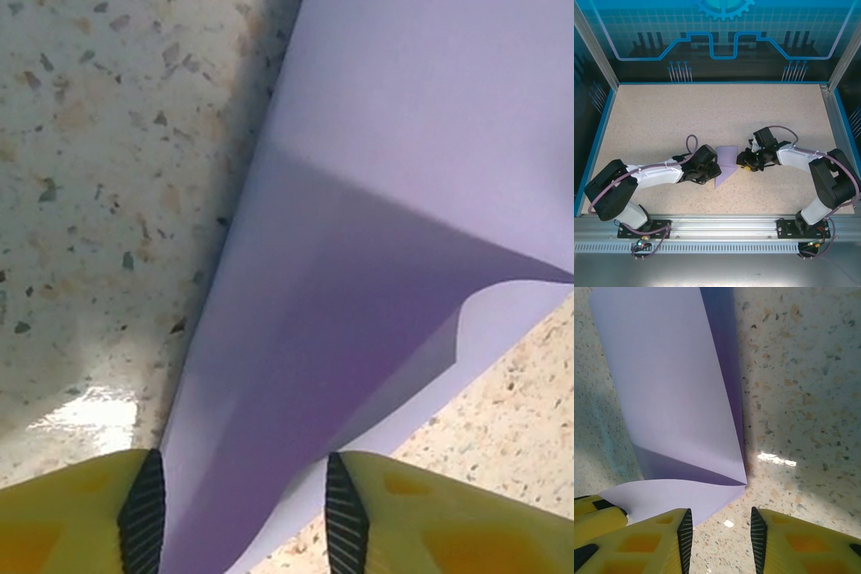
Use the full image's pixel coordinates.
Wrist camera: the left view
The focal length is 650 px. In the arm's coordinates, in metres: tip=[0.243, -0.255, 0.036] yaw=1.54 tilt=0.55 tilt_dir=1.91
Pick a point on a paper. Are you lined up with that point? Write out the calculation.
Paper: at (486, 62)
Spot straight below the gripper: (174, 404)
Error right in the picture ≈ 0.067 m
Error up in the picture ≈ 0.056 m
Picture right, in the arm's axes = (cos(yaw), sin(yaw)) = (cos(1.54), sin(1.54)) = (0.031, 1.000)
Picture up, in the arm's axes = (-sin(yaw), cos(yaw)) = (-1.000, 0.031)
Move = error right * picture right + error up * picture up = 0.067 * (0.031, 1.000) + 0.056 * (-1.000, 0.031) = (-0.054, 0.069) m
Goal = tip + move = (0.243, -0.255) + (-0.054, 0.069) = (0.189, -0.186) m
Distance to move = sqrt((-0.054)^2 + 0.069^2) = 0.088 m
Lined up (within 0.02 m)? 0.088 >= 0.02, so no
